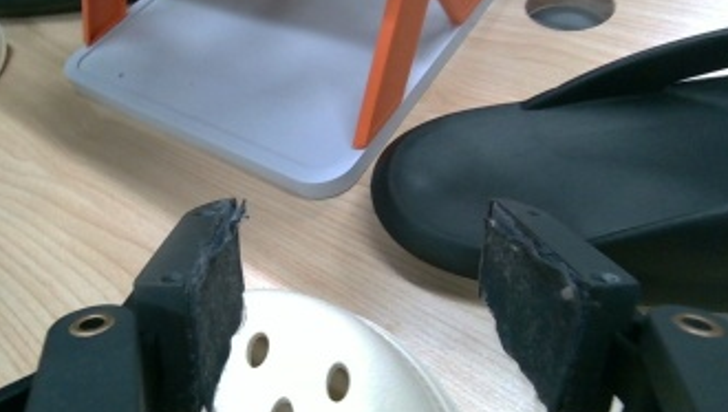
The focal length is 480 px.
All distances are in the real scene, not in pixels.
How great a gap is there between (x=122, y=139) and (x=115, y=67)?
65 millimetres

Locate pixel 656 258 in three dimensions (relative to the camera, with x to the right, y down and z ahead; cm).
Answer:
(9.9, 1.8, 17.1)

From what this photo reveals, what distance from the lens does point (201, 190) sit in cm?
25.4

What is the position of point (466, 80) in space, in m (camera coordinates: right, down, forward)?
(0.057, -0.071, 0.276)

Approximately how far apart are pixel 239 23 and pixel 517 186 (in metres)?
0.23

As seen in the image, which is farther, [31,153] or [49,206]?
[31,153]

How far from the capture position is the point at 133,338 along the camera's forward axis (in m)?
0.06

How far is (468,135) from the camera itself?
217 millimetres

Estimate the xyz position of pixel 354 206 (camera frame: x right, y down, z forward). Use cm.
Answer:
(-0.5, 0.0, 23.6)

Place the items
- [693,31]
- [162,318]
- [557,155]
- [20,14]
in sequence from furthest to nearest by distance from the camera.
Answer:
[20,14] > [693,31] > [557,155] > [162,318]

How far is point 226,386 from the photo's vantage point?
12.7 cm

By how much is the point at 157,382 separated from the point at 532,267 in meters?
0.06

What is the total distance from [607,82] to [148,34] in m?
0.29

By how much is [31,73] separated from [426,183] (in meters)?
0.32

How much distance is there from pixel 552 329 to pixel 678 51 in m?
0.18

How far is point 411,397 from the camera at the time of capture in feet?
0.42

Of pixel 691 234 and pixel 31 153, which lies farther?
pixel 31 153

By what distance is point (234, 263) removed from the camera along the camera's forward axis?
0.299 feet

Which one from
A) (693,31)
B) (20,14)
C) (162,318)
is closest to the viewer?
(162,318)

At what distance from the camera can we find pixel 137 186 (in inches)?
10.32

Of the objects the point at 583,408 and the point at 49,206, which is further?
the point at 49,206

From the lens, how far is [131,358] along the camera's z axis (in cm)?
5.8

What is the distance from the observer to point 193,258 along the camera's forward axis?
75 millimetres
